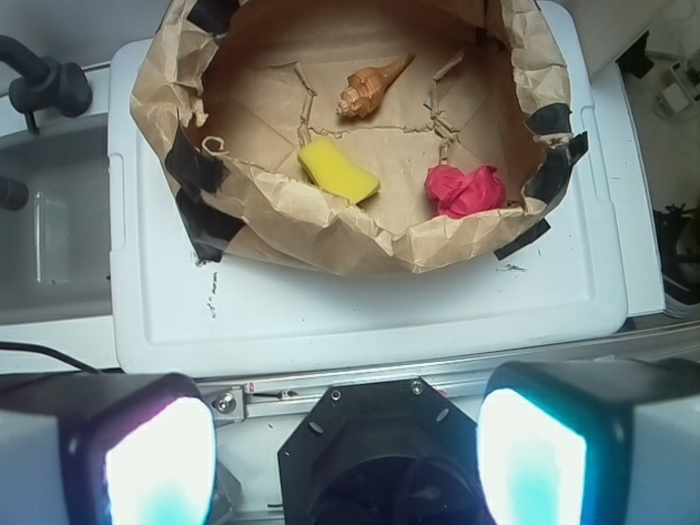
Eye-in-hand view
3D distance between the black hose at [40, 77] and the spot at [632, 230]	51.1 cm
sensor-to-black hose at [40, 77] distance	27.1 cm
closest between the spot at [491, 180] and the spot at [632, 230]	the spot at [491, 180]
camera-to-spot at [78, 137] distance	30.7 cm
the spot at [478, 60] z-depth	29.9 cm
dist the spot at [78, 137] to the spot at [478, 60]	35.8 cm
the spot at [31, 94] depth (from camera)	27.6 cm
